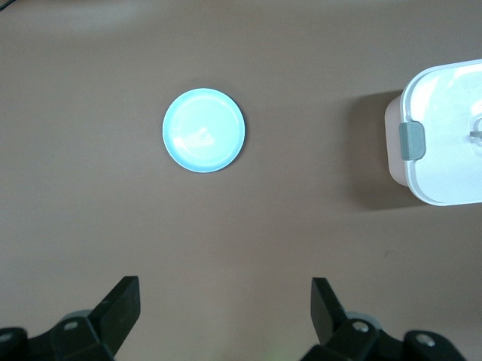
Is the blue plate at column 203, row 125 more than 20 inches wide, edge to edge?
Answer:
No.
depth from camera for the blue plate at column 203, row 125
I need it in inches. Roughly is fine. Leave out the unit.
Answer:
26
